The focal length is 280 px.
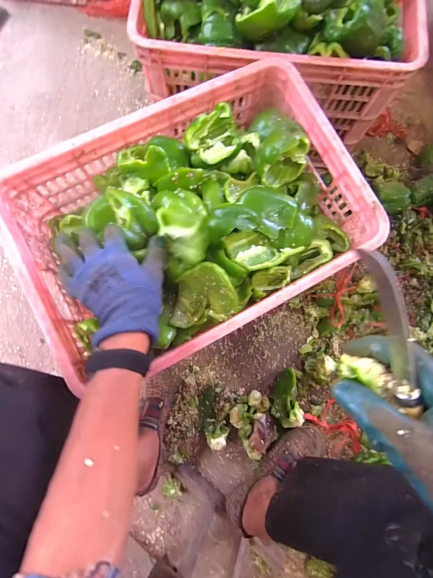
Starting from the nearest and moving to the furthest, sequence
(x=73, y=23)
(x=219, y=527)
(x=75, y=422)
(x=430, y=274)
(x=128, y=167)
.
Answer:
(x=75, y=422) < (x=128, y=167) < (x=219, y=527) < (x=430, y=274) < (x=73, y=23)

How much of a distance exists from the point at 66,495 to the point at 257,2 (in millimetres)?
675

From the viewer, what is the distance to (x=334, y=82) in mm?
514

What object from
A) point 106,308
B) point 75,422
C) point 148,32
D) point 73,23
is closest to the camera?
point 75,422

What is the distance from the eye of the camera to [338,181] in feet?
1.524

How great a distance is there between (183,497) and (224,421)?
0.196 m

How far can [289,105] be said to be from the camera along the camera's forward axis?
490mm

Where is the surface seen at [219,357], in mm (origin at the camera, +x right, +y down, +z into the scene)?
(7, 165, 667)

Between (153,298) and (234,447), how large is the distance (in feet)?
1.546

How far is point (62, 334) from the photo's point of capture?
38.6 cm

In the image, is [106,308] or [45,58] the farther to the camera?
[45,58]

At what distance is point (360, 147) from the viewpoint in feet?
2.563

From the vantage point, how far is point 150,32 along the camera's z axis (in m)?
0.501

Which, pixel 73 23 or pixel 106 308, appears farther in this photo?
pixel 73 23

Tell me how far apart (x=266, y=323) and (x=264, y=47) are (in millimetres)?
553

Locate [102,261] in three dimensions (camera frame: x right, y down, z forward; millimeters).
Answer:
(-137, -33, 333)

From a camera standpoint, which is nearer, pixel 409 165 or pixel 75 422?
pixel 75 422

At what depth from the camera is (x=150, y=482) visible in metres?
0.526

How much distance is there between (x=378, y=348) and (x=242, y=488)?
20.11 inches

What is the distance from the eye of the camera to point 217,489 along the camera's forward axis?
0.618 meters

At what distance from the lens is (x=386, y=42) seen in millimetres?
493

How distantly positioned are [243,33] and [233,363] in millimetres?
634

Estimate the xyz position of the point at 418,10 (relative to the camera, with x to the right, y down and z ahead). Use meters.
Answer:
(0.361, -0.498, 0.496)
